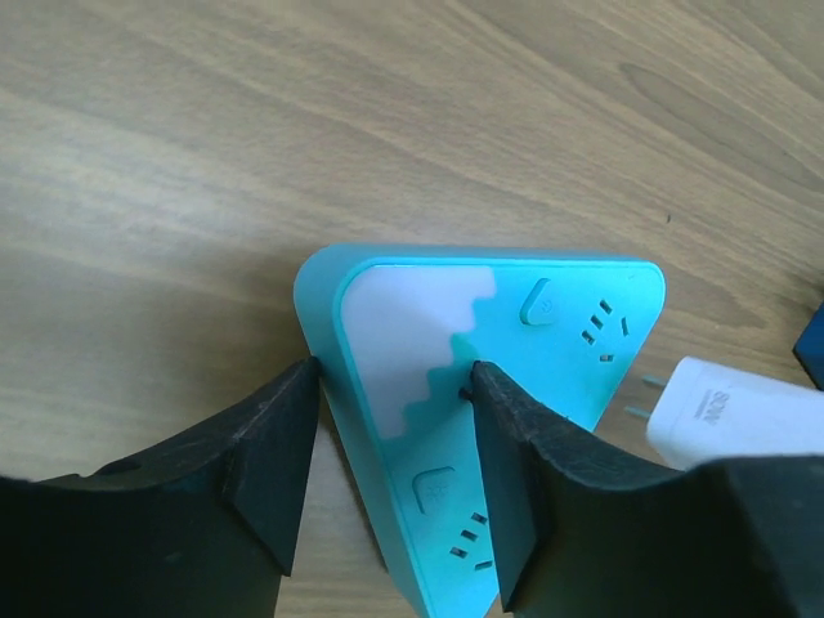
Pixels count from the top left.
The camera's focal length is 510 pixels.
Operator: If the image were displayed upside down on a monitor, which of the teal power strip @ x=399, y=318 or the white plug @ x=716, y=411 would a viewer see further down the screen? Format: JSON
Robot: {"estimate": "the teal power strip"}
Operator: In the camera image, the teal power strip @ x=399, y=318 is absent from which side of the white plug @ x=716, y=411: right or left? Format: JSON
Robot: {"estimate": "right"}
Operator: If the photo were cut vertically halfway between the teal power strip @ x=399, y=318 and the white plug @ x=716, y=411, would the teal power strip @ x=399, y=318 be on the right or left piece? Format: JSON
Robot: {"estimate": "left"}
